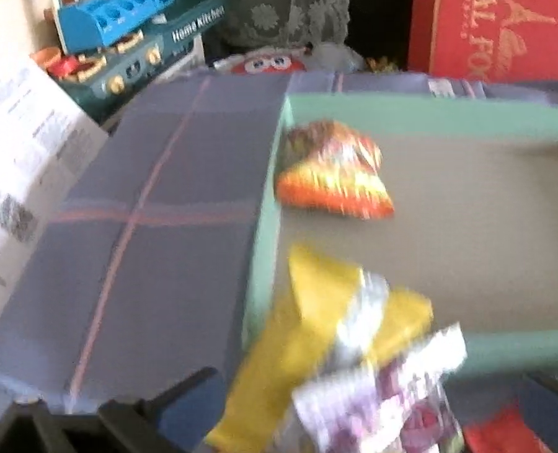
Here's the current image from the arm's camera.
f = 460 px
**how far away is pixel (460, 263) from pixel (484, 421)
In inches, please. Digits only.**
4.8

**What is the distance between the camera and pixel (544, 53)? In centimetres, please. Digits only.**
62.4

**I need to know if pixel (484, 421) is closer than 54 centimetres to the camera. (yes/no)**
Yes

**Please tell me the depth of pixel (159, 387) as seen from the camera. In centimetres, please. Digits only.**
27.0

